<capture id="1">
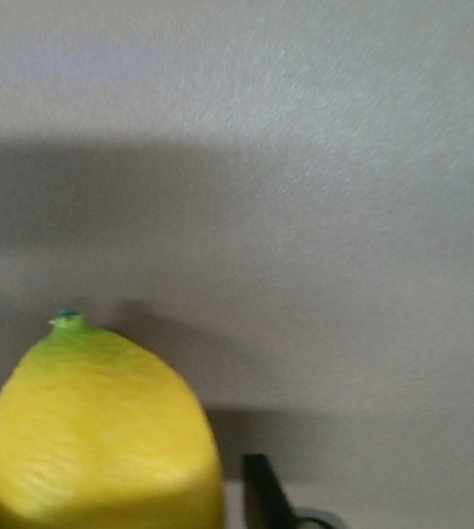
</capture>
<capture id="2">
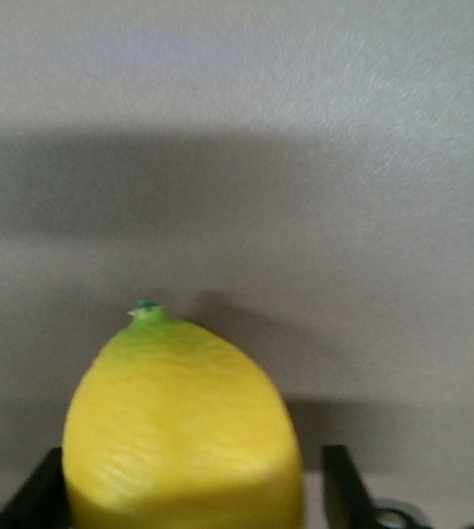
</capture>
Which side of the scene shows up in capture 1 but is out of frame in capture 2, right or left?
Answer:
Right.
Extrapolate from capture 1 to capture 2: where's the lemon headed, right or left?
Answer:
Right.
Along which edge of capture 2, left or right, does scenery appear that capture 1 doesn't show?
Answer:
Left.
